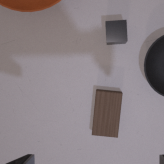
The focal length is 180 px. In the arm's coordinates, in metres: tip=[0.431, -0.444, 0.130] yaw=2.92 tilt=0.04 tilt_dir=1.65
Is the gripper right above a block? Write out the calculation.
Block: pixel (107, 113)
Spot straight below the gripper: (101, 110)
Gap right in the picture ≈ 0.010 m
Gap up in the picture ≈ -0.005 m
Picture right, in the arm's axes = (cos(yaw), sin(yaw)) = (cos(2.92), sin(2.92)) = (-0.976, 0.220)
Picture up, in the arm's axes = (-sin(yaw), cos(yaw)) = (-0.220, -0.976)
Move = gap right × picture right + gap up × picture up = 0.010 × (-0.976, 0.220) + (-0.005) × (-0.220, -0.976) = (-0.009, 0.007) m
New position = tip + move = (0.431, -0.444) + (-0.009, 0.007) = (0.422, -0.437) m
Length of the move = √((-0.009)² + 0.007²) = 0.011 m
Lined up (within 0.02 m)? 0.011 < 0.02, so yes
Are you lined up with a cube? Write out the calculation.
Cube: pixel (116, 32)
Spot straight below the gripper: (101, 110)
Gap right in the picture ≈ 0.027 m
Gap up in the picture ≈ 0.140 m
Picture right, in the arm's axes = (cos(yaw), sin(yaw)) = (cos(2.92), sin(2.92)) = (-0.976, 0.220)
Picture up, in the arm's axes = (-sin(yaw), cos(yaw)) = (-0.220, -0.976)
Move = gap right × picture right + gap up × picture up = 0.027 × (-0.976, 0.220) + 0.140 × (-0.220, -0.976) = (-0.057, -0.131) m
New position = tip + move = (0.431, -0.444) + (-0.057, -0.131) = (0.374, -0.575) m
Length of the move = √((-0.057)² + (-0.131)²) = 0.143 m
Lined up (within 0.02 m)? 0.143 ≥ 0.02, so no
